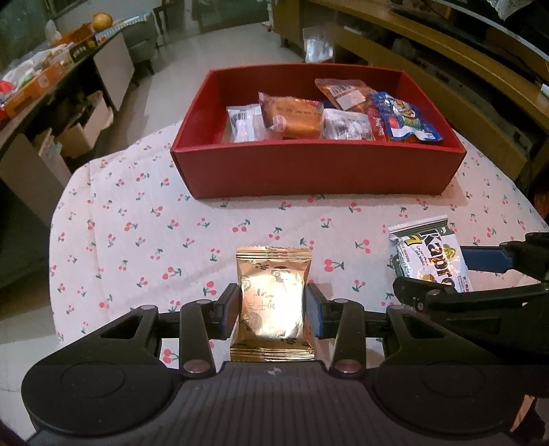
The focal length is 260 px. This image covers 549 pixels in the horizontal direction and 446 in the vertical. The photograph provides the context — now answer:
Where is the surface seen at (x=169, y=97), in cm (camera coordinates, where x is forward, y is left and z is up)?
(102.5, 48.9, 63.4)

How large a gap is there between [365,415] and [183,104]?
3.819 ft

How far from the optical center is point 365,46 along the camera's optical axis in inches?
19.38

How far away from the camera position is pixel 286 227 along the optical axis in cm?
24.1

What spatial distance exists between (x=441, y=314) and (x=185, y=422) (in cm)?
11.5

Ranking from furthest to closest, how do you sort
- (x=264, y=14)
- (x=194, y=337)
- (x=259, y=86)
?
(x=264, y=14) → (x=259, y=86) → (x=194, y=337)

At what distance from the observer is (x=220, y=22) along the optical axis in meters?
1.82

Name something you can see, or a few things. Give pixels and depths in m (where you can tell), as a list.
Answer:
- red box (309,168): 0.227 m
- cluttered dark sideboard (45,79)
- gold foil snack packet (273,302): 0.152 m
- wafer packet (429,257): 0.159 m

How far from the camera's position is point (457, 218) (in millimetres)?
234

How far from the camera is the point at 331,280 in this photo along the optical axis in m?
0.21

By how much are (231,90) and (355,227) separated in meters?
0.26

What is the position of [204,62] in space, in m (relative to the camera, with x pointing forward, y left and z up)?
(1.256, 0.409, 1.006)

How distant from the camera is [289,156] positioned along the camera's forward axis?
215mm

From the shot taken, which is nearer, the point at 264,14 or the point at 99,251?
the point at 99,251

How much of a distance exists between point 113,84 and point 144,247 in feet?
3.20

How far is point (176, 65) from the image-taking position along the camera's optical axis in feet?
4.28

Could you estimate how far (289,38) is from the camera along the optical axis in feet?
3.50

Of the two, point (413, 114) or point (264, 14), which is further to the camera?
point (264, 14)
